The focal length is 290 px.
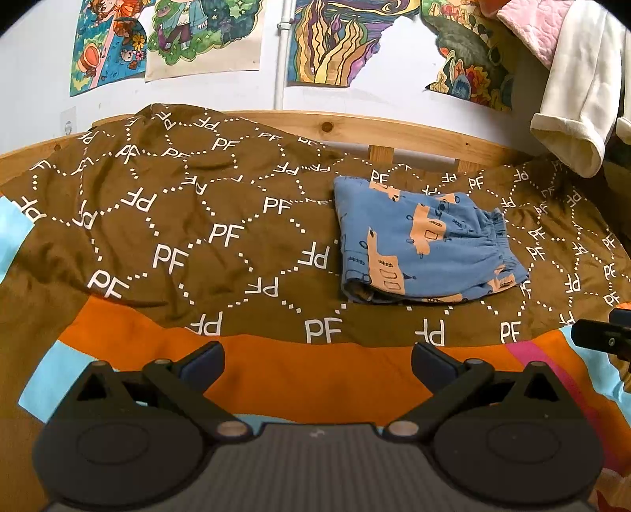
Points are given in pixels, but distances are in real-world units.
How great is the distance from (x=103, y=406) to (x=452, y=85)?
709mm

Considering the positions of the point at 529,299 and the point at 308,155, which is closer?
the point at 529,299

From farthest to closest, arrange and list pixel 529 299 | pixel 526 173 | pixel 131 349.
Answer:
pixel 526 173
pixel 529 299
pixel 131 349

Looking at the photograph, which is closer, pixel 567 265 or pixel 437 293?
pixel 437 293

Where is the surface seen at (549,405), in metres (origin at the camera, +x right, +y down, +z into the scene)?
(0.062, 0.036, 0.054)

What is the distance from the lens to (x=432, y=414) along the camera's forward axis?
6.5cm

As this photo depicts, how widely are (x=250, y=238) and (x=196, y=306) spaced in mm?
90

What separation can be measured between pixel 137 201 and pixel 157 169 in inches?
2.13

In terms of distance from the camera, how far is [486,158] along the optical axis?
0.502 m

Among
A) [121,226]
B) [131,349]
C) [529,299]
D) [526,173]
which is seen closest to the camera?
[131,349]

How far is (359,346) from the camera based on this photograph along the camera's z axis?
234 mm

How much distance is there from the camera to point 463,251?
0.275 meters

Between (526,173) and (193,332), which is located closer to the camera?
(193,332)

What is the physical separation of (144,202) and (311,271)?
0.602 feet

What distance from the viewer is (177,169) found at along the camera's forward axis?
11.38 inches

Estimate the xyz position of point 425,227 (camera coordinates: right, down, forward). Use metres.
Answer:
(0.117, -0.050, 0.305)

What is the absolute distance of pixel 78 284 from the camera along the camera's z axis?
0.169 metres

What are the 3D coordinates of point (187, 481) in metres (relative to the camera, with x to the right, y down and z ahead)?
(-0.024, 0.038, 0.040)

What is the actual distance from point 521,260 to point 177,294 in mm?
387

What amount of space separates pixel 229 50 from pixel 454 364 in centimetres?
62.8

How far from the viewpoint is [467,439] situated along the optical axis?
50mm

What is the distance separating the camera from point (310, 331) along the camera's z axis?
0.239 metres

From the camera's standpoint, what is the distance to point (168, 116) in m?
0.323
